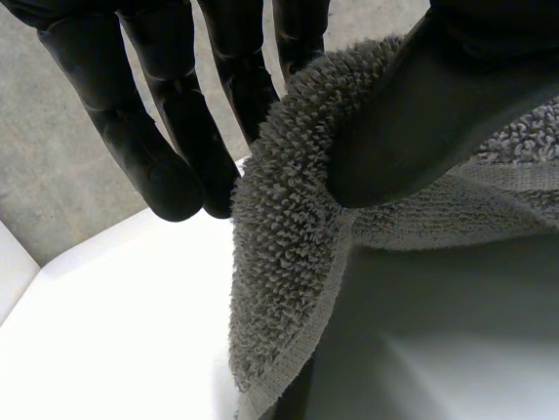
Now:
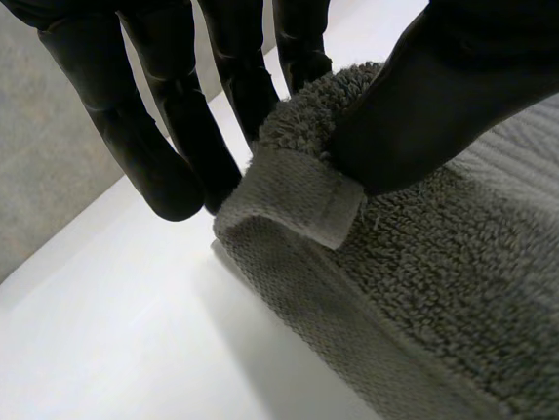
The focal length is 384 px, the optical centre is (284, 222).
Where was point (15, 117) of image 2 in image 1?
hidden
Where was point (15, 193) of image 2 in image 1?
[85, 189]
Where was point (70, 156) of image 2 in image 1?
hidden
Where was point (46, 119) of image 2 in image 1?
hidden
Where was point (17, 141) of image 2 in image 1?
[99, 149]
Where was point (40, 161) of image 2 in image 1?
[112, 168]
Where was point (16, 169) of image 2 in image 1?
[92, 170]
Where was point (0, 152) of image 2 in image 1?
[84, 155]
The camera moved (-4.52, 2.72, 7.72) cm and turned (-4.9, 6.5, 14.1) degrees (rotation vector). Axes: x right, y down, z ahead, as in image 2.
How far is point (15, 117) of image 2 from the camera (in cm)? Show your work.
Match in image 1: hidden, so can't triangulate
Depth by eye ≈ 55.6 cm
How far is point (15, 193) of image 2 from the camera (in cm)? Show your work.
Match in image 1: (85, 189)
Lens distortion: small
With the camera's turn undone = (85, 189) rotated by (4.9, -6.5, -14.1) degrees = (19, 212)
Shift in y = 212 - 193 = 19 px
Pixels from centre = 212 - 222 = -10 px
Depth = (focal length · move down - pixels from centre · move ahead) / shift = (384 · 2.72 - (-10) · 7.72) / 19 = (1044.48 - (-77.2)) / 19 = 1121.68 / 19 = 59.0 cm
